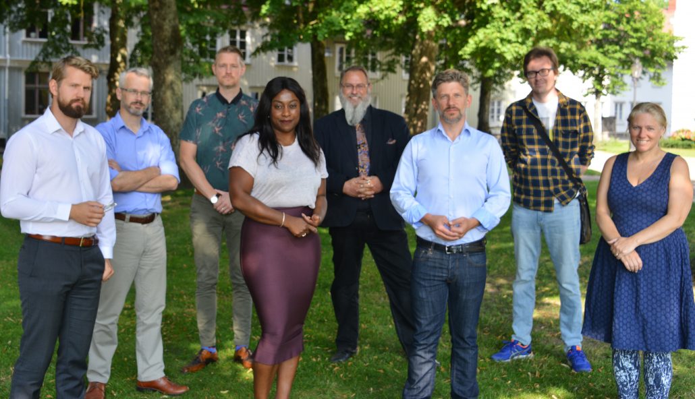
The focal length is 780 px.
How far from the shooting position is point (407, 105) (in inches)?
816

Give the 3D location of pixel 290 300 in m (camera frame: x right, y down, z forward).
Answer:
(-0.36, 0.64, 4.93)

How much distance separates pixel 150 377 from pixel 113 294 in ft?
2.41

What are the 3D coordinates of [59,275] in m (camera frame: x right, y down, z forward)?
(-1.66, 0.44, 4.48)

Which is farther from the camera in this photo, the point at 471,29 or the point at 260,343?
the point at 471,29

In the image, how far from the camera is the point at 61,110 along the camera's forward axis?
14.8ft

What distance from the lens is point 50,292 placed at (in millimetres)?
4465

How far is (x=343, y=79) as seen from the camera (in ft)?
20.7

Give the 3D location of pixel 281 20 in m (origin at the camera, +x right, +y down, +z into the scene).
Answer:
(-1.93, -5.24, 22.69)

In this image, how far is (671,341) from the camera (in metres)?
5.02

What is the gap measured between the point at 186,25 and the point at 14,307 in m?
14.8

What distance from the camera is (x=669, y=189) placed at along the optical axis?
5000mm

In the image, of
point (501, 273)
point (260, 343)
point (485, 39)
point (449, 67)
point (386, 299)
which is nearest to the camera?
point (260, 343)

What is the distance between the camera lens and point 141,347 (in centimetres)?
574

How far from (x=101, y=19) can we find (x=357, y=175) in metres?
36.0

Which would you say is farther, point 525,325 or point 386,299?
point 386,299

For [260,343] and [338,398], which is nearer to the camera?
[260,343]

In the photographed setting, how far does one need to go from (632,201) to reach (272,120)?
2438mm

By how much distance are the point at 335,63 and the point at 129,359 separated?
127ft

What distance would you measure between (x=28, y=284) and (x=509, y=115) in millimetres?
4049

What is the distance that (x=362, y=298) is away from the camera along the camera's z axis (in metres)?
8.99

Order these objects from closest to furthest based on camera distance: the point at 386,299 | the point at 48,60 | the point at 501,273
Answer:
the point at 386,299, the point at 501,273, the point at 48,60

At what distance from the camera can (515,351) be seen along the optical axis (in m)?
6.68
